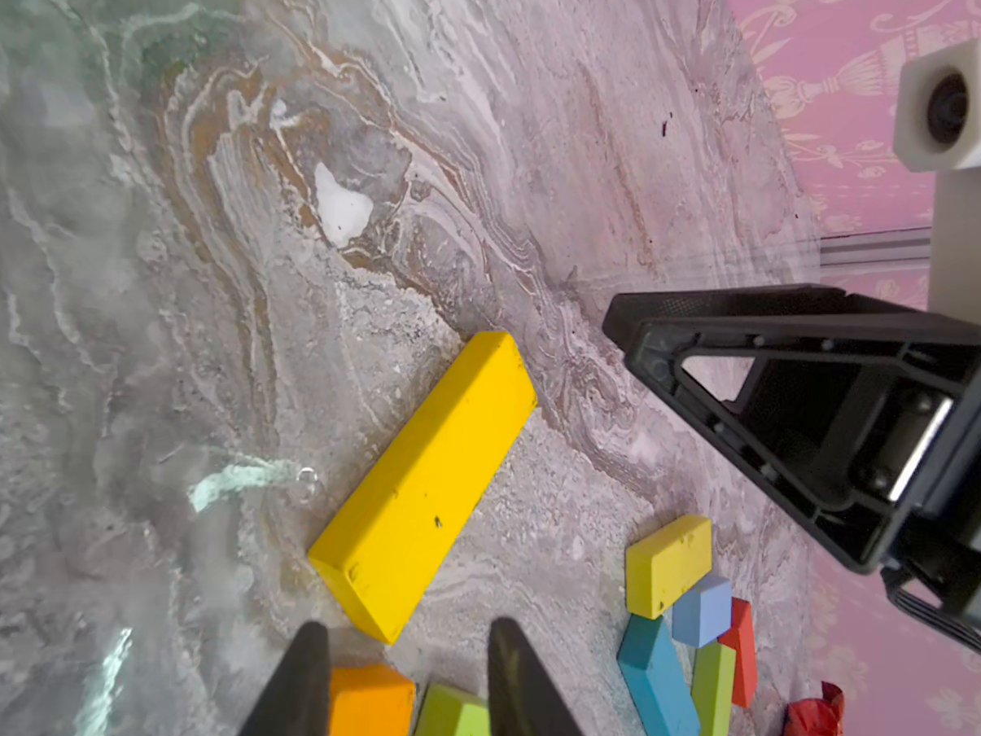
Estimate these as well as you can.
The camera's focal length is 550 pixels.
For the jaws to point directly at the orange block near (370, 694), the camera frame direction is down.
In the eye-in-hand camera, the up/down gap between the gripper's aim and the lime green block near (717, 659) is 0.229 meters down.
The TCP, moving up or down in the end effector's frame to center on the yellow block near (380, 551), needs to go 0.020 meters down.
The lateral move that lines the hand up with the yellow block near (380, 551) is 0.007 meters left.
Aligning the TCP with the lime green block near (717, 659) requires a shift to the right.
